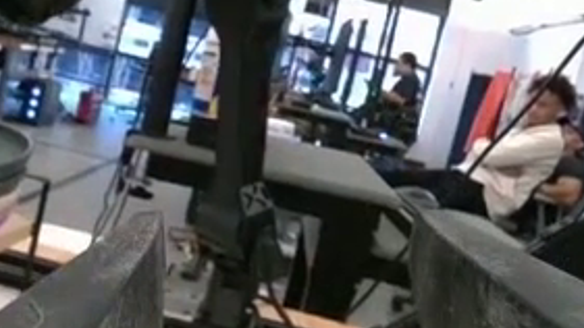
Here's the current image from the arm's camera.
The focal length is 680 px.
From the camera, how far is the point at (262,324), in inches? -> 30.3
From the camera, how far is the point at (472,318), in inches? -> 3.4
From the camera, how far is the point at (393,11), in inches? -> 216.5
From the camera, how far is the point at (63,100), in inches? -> 204.8
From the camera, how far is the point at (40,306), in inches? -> 2.8
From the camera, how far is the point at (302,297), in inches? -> 44.5
